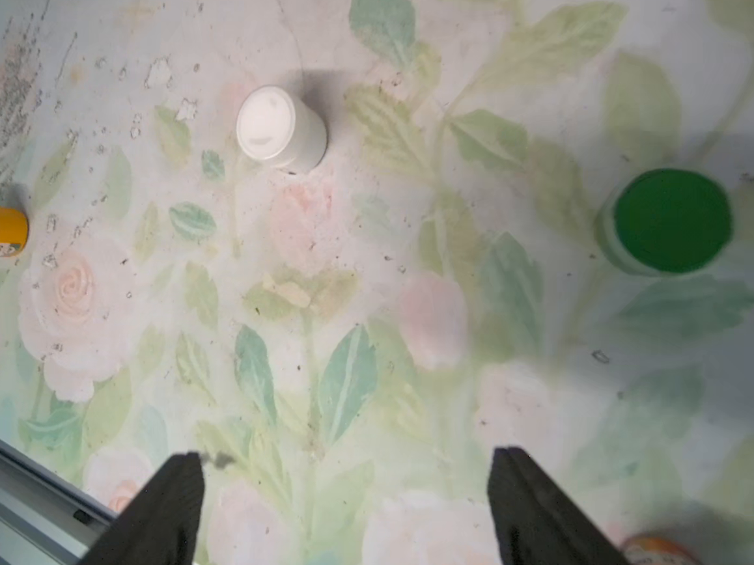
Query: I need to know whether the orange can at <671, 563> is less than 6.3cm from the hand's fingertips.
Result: no
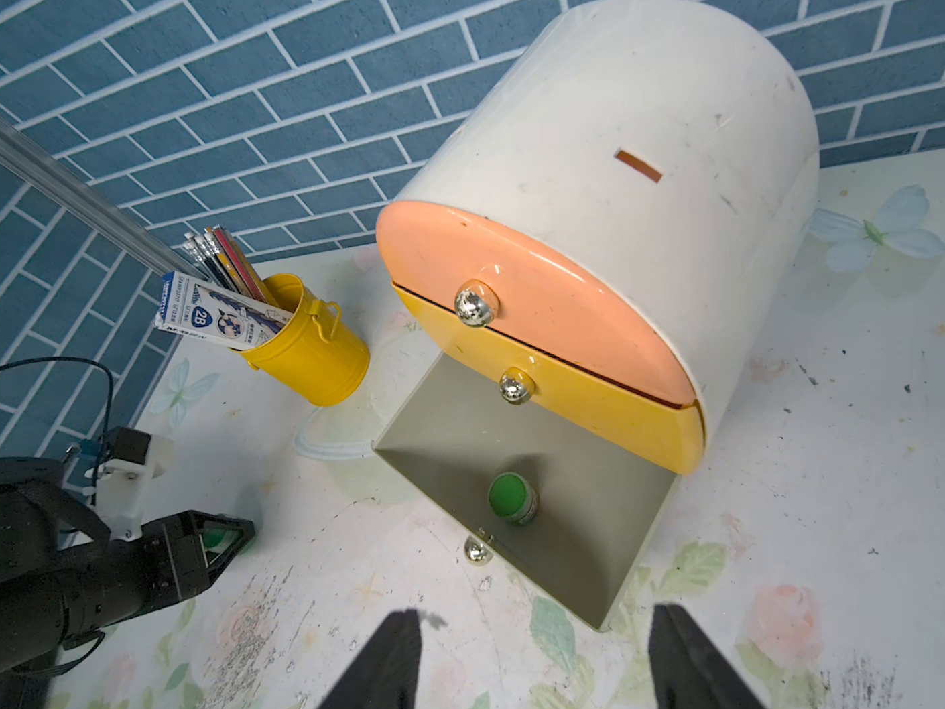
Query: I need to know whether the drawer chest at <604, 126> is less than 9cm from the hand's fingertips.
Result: no
